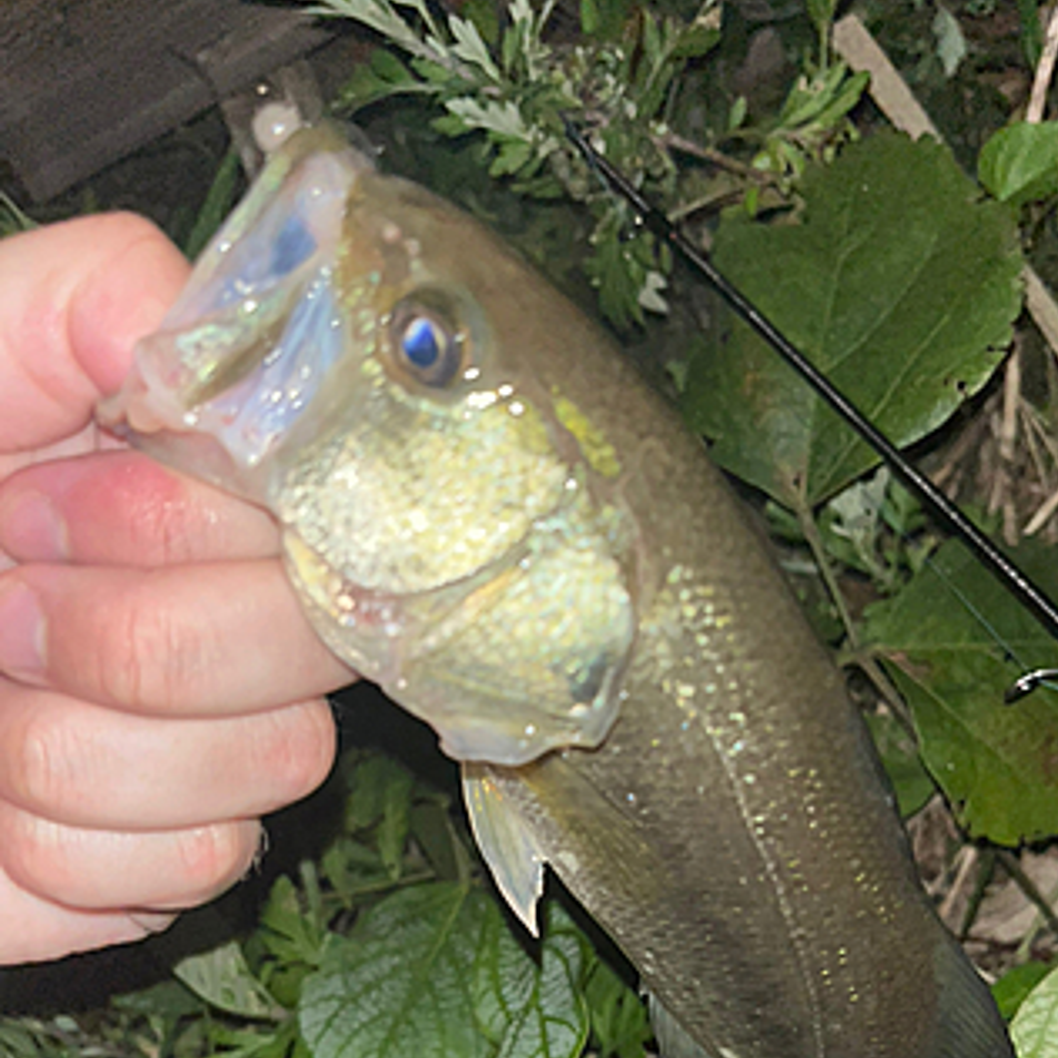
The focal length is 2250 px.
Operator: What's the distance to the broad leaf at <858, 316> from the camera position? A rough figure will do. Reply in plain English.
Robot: The distance between the camera and the broad leaf at <858, 316> comes out to 19 in.
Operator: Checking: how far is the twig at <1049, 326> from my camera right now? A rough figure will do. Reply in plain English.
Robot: The twig at <1049, 326> appears at a camera distance of 20 in.
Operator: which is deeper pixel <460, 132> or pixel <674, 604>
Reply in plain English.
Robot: Comparing pixel <674, 604> and pixel <460, 132>, the more distant object is pixel <460, 132>.
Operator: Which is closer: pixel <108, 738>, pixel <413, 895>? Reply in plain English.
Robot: Of the two, pixel <108, 738> and pixel <413, 895>, the one nearest the camera is pixel <108, 738>.
